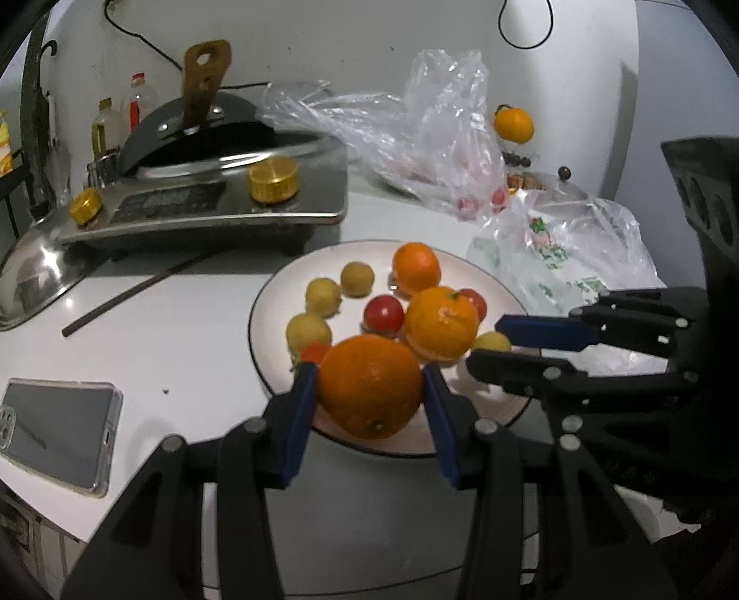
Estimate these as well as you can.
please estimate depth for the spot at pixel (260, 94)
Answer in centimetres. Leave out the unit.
47.2
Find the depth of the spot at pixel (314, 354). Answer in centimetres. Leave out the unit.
13.6
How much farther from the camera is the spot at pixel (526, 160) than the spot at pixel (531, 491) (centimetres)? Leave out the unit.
43.9
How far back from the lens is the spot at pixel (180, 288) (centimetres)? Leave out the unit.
21.4
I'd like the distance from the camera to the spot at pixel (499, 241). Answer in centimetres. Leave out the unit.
30.5
